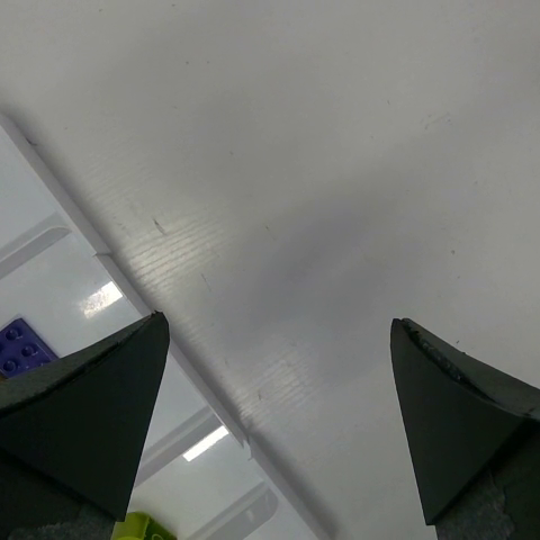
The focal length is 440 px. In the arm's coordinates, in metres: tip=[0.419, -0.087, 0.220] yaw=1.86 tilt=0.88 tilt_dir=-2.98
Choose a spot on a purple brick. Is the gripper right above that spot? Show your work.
Purple brick: at (5, 348)
Spot straight below the gripper: (250, 292)
Error right in the image ≈ -0.178 m
Error up in the image ≈ -0.041 m
Image right, in the arm's axes = (cos(yaw), sin(yaw)) = (cos(1.86), sin(1.86)) = (-0.285, 0.958)
Image up, in the arm's axes = (-sin(yaw), cos(yaw)) = (-0.958, -0.285)
Move = error right · image right + error up · image up = -0.178 · (-0.285, 0.958) + (-0.041) · (-0.958, -0.285) = (0.090, -0.159) m
New position = tip + move = (0.419, -0.087) + (0.090, -0.159) = (0.509, -0.246) m
Length of the move = √(0.090² + (-0.159)²) = 0.183 m
Lined up (within 0.02 m)? 0.183 ≥ 0.02, so no
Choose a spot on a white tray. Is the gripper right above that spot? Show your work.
White tray: at (59, 192)
Spot straight below the gripper: (250, 292)
Error right in the image ≈ -0.138 m
Error up in the image ≈ 0.071 m
Image right, in the arm's axes = (cos(yaw), sin(yaw)) = (cos(1.86), sin(1.86)) = (-0.285, 0.958)
Image up, in the arm's axes = (-sin(yaw), cos(yaw)) = (-0.958, -0.285)
Move = error right · image right + error up · image up = -0.138 · (-0.285, 0.958) + 0.071 · (-0.958, -0.285) = (-0.029, -0.152) m
New position = tip + move = (0.419, -0.087) + (-0.029, -0.152) = (0.390, -0.239) m
Length of the move = √((-0.029)² + (-0.152)²) = 0.155 m
Lined up (within 0.02 m)? 0.155 ≥ 0.02, so no
